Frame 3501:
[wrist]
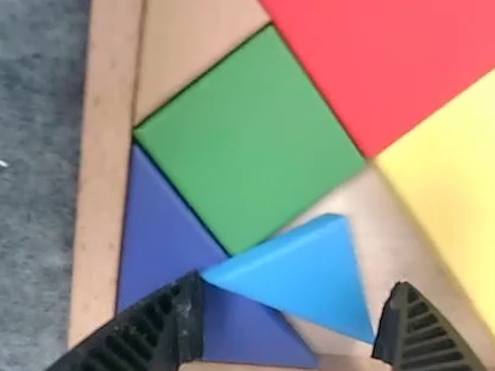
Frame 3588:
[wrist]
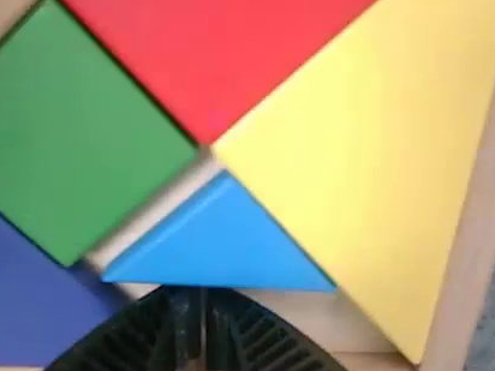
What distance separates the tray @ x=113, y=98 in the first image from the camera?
4.3 inches.
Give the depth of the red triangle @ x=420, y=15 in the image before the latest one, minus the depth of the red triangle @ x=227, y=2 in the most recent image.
0.9 inches.
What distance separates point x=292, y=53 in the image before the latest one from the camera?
4.5 inches.
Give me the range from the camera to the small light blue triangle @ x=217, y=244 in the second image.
4.3 inches.
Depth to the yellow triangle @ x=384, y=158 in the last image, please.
4.0 inches.
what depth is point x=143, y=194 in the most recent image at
4.1 inches.
